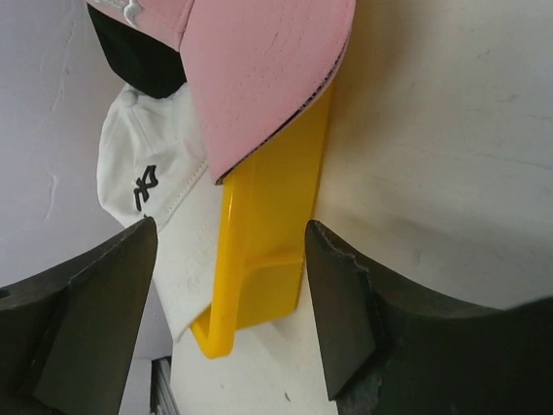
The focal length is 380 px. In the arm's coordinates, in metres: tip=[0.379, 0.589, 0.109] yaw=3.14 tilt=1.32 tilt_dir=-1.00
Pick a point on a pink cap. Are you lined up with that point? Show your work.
Pink cap: pixel (270, 46)
Going straight down, the gripper lands at: (378, 227)
Error right in the image ~ 0.017 m (measured parallel to the ground, though from here the point appears left of the landing spot)
Error up in the image ~ 0.069 m
Image right, in the arm's axes = (cos(yaw), sin(yaw)) = (cos(3.14), sin(3.14)) = (-1.000, 0.002)
Image up, in the arm's axes = (-sin(yaw), cos(yaw)) = (-0.002, -1.000)
Move = error right * image right + error up * image up = 0.017 * (-1.000, 0.002) + 0.069 * (-0.002, -1.000) = (-0.017, -0.069) m
Target = tip + move = (0.379, 0.589) + (-0.017, -0.069) = (0.362, 0.520) m
Length of the move = sqrt((-0.017)**2 + (-0.069)**2) = 0.071 m
Lined up (within 0.02 m)? 0.071 >= 0.02, so no
